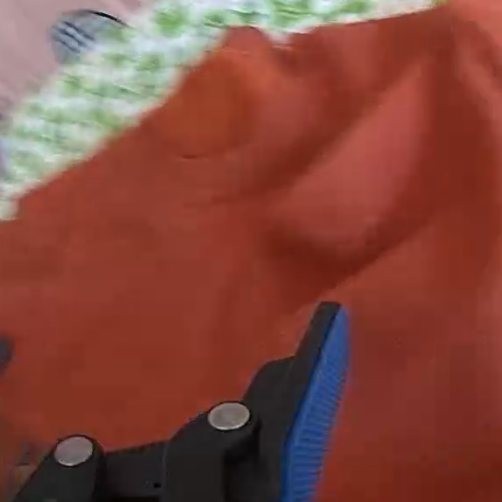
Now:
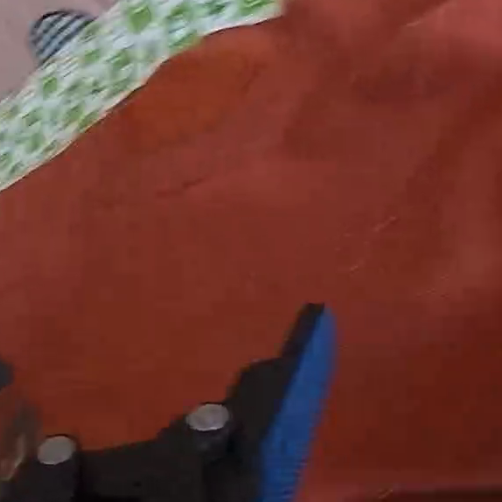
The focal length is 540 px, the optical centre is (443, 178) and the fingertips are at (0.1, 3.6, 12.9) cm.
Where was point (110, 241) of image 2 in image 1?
[130, 249]
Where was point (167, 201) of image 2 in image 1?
[190, 212]
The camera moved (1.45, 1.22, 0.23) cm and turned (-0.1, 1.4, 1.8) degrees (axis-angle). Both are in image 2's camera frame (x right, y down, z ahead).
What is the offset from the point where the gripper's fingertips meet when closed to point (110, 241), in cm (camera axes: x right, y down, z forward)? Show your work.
In image 1: (130, 249)
Lens distortion: too large to triangulate
Depth by eye ≈ 29.5 cm
Right of the camera ≈ -21.2 cm
Down from the camera ≈ 4.0 cm
Offset = (right, down, depth) − fingertips = (-21.2, 4.0, 29.5) − (0.1, 3.6, 12.9) = (-21.3, 0.4, 16.6) cm
Between the fingers? no
